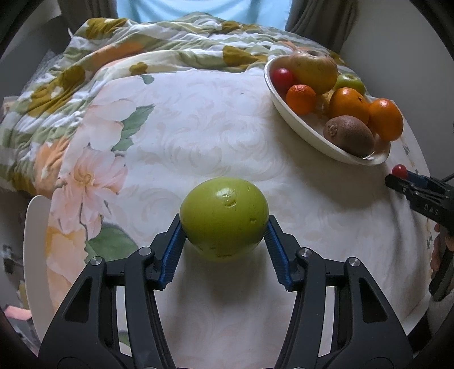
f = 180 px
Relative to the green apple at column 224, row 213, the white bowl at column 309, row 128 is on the right in the image.
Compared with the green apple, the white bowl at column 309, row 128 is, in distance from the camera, farther.
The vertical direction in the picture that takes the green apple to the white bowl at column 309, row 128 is up.
